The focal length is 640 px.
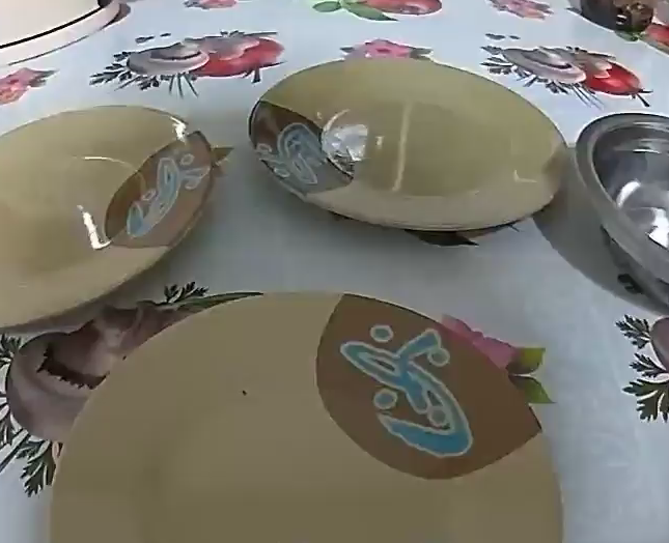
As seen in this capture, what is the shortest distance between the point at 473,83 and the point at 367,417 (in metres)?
0.216

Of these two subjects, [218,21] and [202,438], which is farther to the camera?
[218,21]

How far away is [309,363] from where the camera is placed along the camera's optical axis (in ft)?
0.692

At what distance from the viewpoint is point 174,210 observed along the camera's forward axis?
253mm

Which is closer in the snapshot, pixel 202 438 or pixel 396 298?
pixel 202 438

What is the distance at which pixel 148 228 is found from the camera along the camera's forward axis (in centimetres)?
25.0

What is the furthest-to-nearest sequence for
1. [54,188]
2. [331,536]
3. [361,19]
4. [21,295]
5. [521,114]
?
1. [361,19]
2. [521,114]
3. [54,188]
4. [21,295]
5. [331,536]

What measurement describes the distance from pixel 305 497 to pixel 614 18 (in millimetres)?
483

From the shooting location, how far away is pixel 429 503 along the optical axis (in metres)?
0.177

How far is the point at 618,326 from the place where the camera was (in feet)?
0.773

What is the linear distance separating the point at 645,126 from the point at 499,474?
0.634 feet

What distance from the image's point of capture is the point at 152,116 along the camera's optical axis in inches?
11.94

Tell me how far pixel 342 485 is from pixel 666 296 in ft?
0.502

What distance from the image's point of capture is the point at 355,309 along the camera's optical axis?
0.220 m

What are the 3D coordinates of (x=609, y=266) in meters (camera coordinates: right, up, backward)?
(0.119, 0.006, -0.261)

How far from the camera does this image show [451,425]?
0.193 meters

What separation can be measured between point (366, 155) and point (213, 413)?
0.150 metres

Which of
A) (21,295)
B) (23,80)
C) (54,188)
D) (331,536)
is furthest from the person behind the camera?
(23,80)

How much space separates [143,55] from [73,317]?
237 mm

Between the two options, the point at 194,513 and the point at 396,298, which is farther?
the point at 396,298

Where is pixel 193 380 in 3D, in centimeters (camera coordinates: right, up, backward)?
(-4.6, -3.5, -20.3)

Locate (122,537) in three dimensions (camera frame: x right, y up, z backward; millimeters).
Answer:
(-62, -74, -164)

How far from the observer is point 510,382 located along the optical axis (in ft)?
0.649
